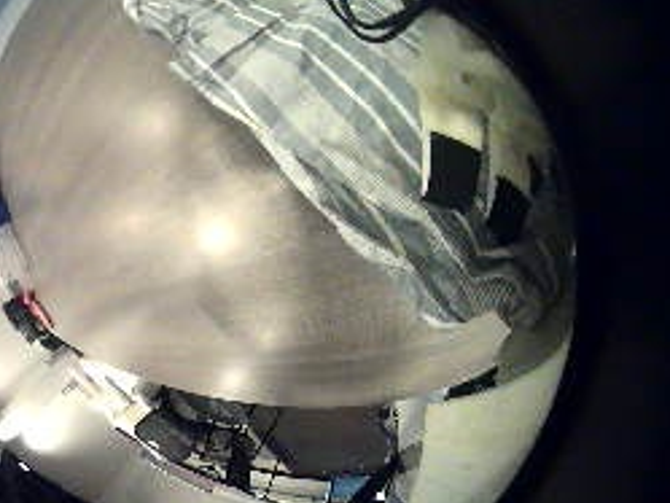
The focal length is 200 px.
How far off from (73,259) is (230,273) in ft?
1.01

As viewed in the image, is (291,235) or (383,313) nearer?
(291,235)

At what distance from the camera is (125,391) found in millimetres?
859

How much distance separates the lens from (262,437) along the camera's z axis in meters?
1.85

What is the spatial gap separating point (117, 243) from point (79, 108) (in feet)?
0.60

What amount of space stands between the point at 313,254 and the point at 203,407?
1403 mm

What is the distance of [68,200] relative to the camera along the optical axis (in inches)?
3.93

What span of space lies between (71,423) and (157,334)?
4.71m

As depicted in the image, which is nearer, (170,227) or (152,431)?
(170,227)

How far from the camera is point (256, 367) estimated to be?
8.37 inches

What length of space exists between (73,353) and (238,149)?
506.7cm

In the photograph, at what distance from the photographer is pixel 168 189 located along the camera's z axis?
12.8 cm

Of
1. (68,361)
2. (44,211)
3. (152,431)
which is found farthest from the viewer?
(68,361)

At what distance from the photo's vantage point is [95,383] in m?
0.93

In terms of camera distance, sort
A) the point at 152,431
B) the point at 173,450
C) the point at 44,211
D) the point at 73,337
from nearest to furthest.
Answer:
the point at 44,211 → the point at 73,337 → the point at 152,431 → the point at 173,450

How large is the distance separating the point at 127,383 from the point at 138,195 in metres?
1.88

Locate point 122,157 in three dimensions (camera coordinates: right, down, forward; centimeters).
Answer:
(-18.2, -10.3, 10.7)

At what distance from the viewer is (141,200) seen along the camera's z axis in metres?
0.13

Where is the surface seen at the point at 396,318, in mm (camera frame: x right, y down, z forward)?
(59, 57, 192)

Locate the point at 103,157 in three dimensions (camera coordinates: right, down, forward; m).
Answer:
(-0.213, -0.113, 0.100)

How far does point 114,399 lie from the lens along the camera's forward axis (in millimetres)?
843

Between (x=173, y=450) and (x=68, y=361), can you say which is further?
(x=68, y=361)

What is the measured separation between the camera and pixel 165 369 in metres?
0.23
